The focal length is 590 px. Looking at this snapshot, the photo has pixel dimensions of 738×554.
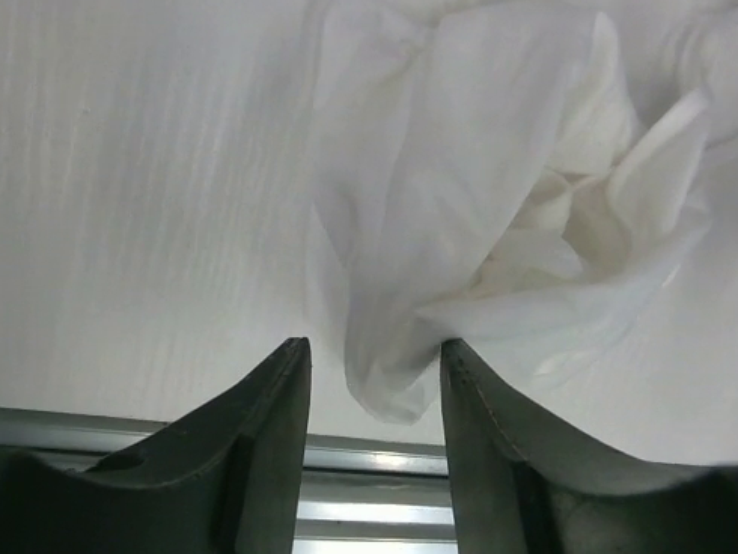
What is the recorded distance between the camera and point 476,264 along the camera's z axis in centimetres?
15.4

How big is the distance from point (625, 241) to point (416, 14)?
0.343 ft

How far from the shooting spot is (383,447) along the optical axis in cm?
24.7

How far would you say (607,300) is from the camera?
0.160 m

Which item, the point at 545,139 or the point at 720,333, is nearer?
the point at 545,139

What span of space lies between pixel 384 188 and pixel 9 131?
118 mm

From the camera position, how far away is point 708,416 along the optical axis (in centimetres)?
29.2

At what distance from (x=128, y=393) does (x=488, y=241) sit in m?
0.142

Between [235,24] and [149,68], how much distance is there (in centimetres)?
3.1

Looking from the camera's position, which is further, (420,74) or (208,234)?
(208,234)

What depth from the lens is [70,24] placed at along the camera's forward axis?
17.8cm

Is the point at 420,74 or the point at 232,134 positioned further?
the point at 232,134

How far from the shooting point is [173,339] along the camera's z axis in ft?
0.695

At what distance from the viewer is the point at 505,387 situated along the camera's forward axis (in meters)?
0.110

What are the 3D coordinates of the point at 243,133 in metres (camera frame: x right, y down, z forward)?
(-0.043, -0.049, 0.199)

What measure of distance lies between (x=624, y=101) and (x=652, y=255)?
0.179ft

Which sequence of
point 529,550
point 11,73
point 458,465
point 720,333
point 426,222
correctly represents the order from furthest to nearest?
point 720,333 → point 11,73 → point 426,222 → point 458,465 → point 529,550

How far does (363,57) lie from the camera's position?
0.198 metres

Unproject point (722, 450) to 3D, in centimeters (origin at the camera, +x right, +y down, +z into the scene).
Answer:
(18.3, 9.0, 30.2)

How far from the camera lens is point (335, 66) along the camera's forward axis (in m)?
0.199

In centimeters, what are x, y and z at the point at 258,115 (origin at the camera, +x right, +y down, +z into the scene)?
(-3.7, -5.5, 19.9)

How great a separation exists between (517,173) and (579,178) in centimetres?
5.6

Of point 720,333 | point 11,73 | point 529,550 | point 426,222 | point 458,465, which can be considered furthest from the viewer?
point 720,333
